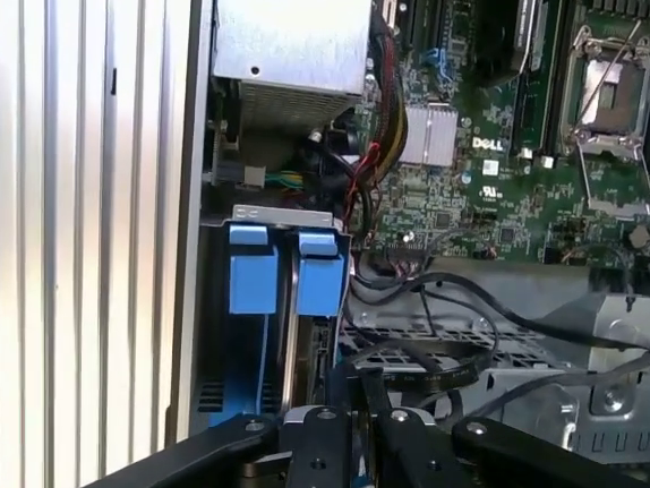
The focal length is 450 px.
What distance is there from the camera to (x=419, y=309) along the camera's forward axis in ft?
1.23

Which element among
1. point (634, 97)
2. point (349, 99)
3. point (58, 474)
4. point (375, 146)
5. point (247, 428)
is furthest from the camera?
point (634, 97)

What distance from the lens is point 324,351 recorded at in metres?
0.21

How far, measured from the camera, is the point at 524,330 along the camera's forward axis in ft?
1.24

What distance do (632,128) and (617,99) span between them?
0.03 meters

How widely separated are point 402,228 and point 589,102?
0.18 meters

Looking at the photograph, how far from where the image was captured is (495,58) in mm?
301

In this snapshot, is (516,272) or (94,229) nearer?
(94,229)

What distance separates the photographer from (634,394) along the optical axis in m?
0.32

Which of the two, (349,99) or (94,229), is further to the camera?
(94,229)

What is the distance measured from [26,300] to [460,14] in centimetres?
38.9

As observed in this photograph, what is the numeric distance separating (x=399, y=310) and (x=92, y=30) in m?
0.31

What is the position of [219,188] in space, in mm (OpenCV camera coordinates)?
(-54, -28, 229)

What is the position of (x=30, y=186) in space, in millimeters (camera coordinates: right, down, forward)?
(-212, -41, 315)

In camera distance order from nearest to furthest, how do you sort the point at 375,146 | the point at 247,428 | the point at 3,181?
1. the point at 247,428
2. the point at 375,146
3. the point at 3,181

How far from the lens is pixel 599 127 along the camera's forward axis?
1.226 ft

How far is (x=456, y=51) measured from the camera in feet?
1.13

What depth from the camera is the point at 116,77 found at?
1.052 feet

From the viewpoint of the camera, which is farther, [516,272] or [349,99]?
[516,272]

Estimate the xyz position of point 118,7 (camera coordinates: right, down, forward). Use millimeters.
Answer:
(-147, -169, 316)

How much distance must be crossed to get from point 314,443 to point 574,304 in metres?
0.29

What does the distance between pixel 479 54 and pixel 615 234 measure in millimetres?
203

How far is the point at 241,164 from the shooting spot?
0.687ft
